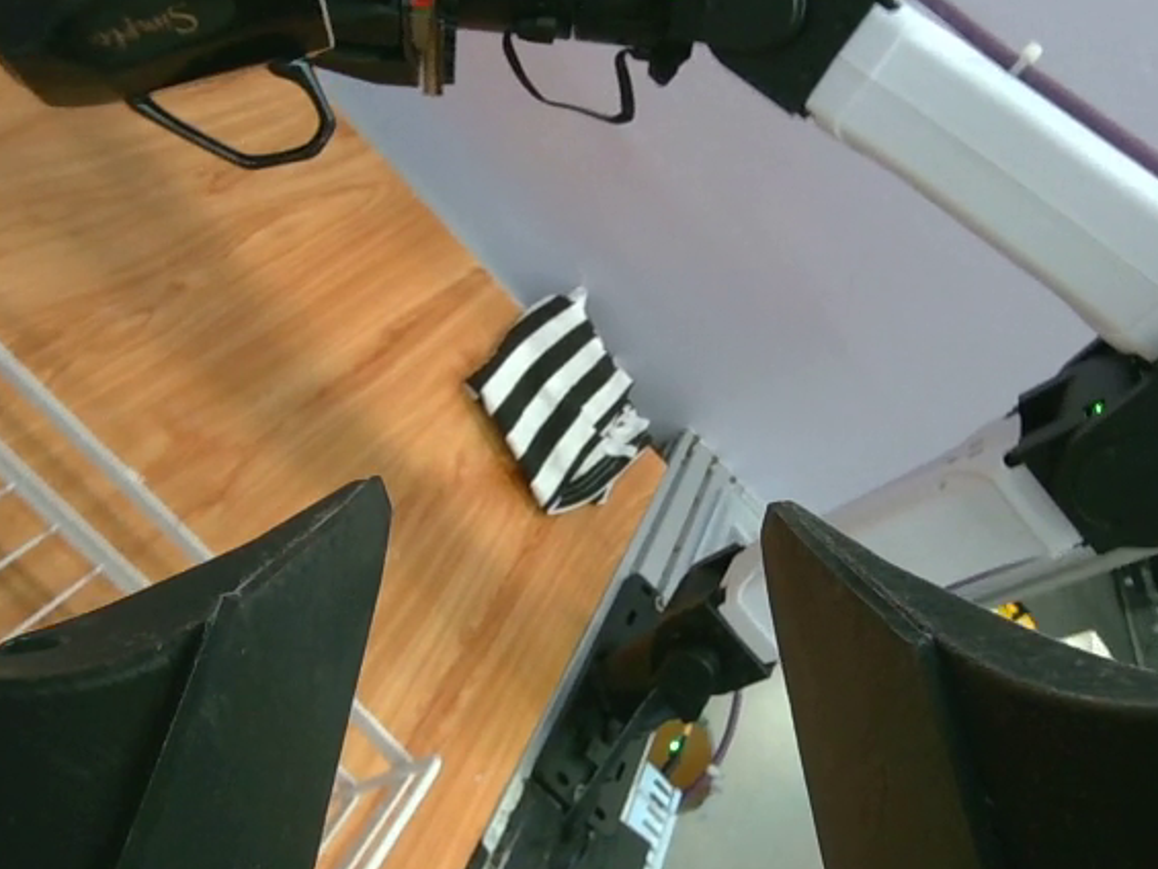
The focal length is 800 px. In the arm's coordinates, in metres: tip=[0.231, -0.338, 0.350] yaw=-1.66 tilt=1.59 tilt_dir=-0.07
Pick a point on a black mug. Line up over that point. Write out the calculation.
Black mug: pixel (105, 5)
Spot straight below the gripper: (99, 832)
Error right in the image ≈ -0.136 m
Error up in the image ≈ 0.187 m
Image right, in the arm's axes = (cos(yaw), sin(yaw)) = (cos(-1.66), sin(-1.66)) = (-0.089, -0.996)
Image up, in the arm's axes = (-sin(yaw), cos(yaw)) = (0.996, -0.089)
Move = error right · image right + error up · image up = -0.136 · (-0.089, -0.996) + 0.187 · (0.996, -0.089) = (0.198, 0.119) m
New position = tip + move = (0.231, -0.338) + (0.198, 0.119) = (0.429, -0.219) m
Length of the move = √(0.198² + 0.119²) = 0.231 m
Lined up before moving (within 0.02 m)? 0.231 ≥ 0.02, so no
